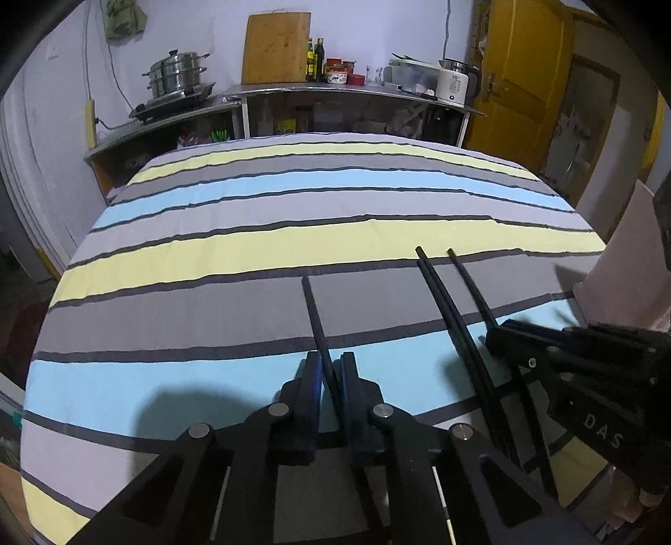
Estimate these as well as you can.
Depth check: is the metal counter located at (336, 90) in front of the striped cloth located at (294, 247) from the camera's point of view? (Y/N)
N
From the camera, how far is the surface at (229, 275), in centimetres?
15.8 centimetres.
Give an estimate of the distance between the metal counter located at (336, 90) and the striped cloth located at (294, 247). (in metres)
Approximately 0.942 metres.
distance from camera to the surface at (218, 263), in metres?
Depth: 0.164 metres.
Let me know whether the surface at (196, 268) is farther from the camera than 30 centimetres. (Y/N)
N
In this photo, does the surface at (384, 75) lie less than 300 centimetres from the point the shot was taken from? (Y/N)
Y
